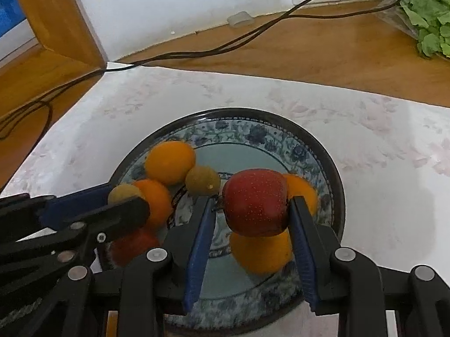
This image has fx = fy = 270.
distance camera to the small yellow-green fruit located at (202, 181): 18 cm
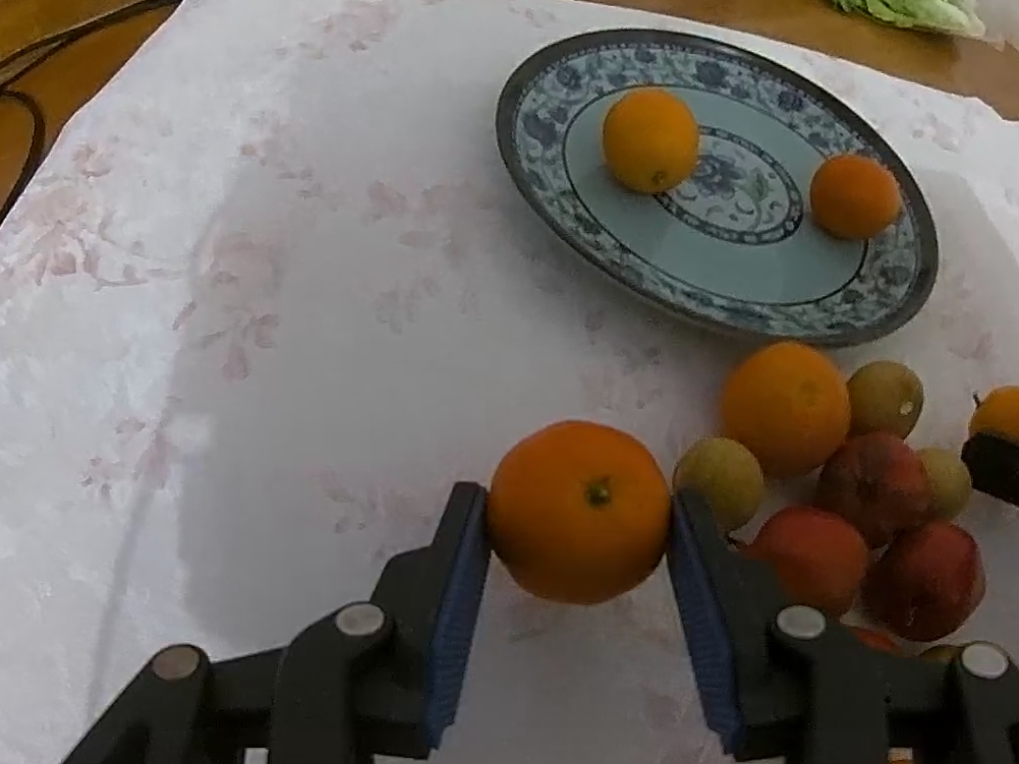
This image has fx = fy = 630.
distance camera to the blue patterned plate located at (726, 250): 21 cm
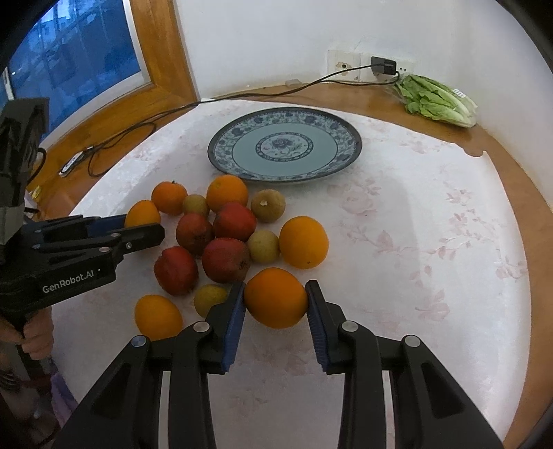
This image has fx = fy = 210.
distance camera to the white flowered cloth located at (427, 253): 14 cm
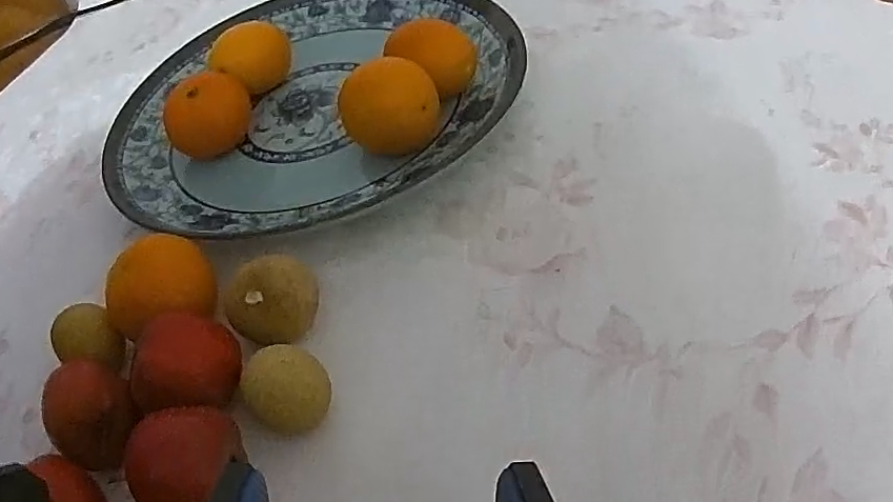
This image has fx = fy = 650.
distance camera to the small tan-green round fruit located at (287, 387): 16 cm
